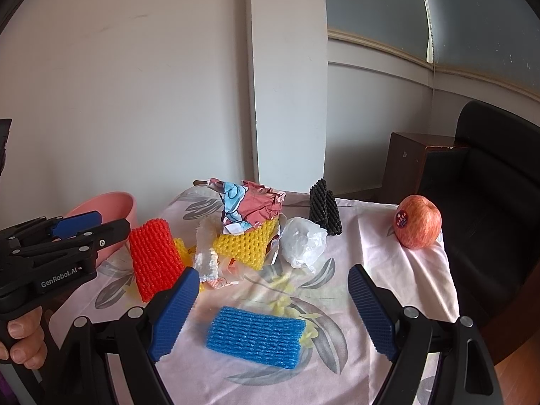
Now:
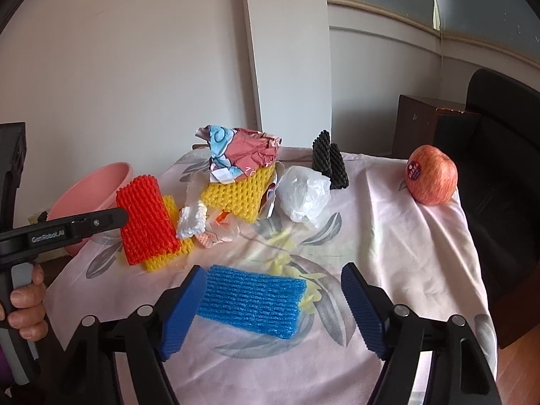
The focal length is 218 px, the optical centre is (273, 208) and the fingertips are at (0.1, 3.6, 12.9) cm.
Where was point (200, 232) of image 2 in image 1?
[213, 278]
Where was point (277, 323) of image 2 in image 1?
[282, 356]
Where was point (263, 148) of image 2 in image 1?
[270, 204]
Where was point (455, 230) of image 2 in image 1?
[436, 271]
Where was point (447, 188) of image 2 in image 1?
[431, 234]
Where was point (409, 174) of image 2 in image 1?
[397, 222]
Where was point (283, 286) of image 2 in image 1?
[286, 325]
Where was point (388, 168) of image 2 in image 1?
[378, 215]
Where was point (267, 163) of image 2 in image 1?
[272, 217]
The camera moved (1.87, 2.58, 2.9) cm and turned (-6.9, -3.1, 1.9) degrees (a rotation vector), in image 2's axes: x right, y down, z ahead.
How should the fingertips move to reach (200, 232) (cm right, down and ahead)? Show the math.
In image 1: (213, 278)
Lens distortion: small
Corrected for the turn = (213, 278) rotated by (6.9, 3.1, -1.9) degrees = (229, 251)
Parallax in x = 229 - 200 = 29 px
Pixels from centre = 229 - 273 = -44 px
Depth = (focal length * move right - pixels from centre * move ahead) / parallax = (218 * 1.87 - (-44) * 2.9) / 29 = (407.66 - (-127.6)) / 29 = 535.26 / 29 = 18.5 cm
Right of the camera: about -6.5 cm
Down from the camera: about 2.0 cm
Offset = (right, down, depth) - fingertips = (-6.5, 2.0, 18.5) - (0.1, 3.6, 12.9) = (-6.6, -1.6, 5.6) cm
Between the fingers? no
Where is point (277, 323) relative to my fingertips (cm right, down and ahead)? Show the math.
In image 1: (282, 356)
Lens distortion: too large to triangulate
Depth by eye: about 15.0 cm
Right of the camera: about 0.3 cm
Down from the camera: about 8.7 cm
Offset = (right, down, depth) - fingertips = (0.3, 8.7, 15.0) - (0.1, 3.6, 12.9) = (0.2, 5.1, 2.1) cm
Between the fingers? no
